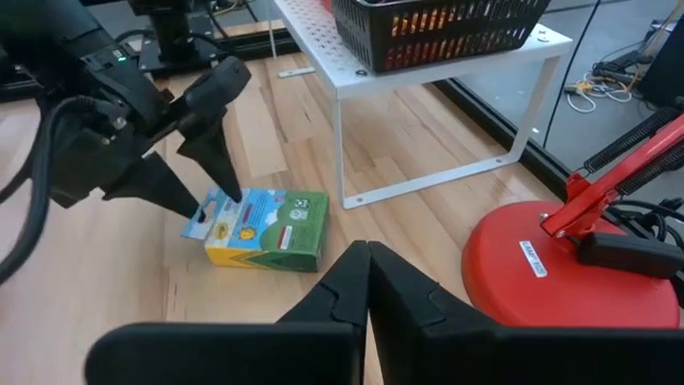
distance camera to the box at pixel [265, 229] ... 0.30 meters
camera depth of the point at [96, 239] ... 0.33 meters
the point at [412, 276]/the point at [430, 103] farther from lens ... the point at [430, 103]
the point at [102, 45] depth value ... 0.23 meters
